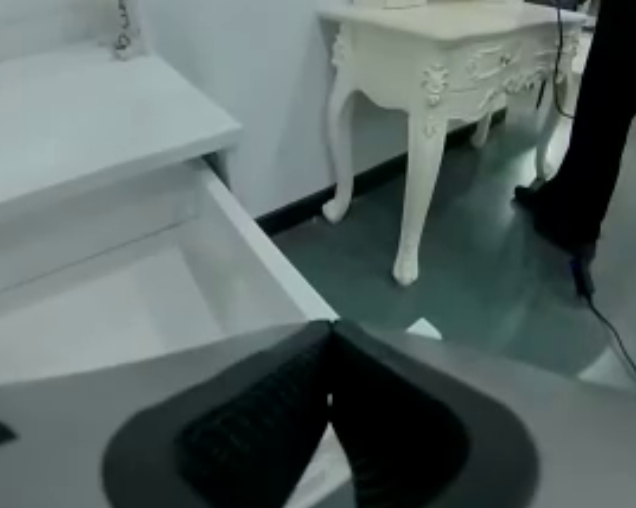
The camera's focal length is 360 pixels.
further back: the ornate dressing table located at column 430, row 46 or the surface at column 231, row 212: ornate dressing table located at column 430, row 46
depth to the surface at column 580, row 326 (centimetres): 100
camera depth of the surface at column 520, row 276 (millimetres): 1142
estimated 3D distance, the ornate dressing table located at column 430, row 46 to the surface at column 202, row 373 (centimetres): 76
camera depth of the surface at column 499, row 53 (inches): 29
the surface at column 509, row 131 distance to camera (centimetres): 185
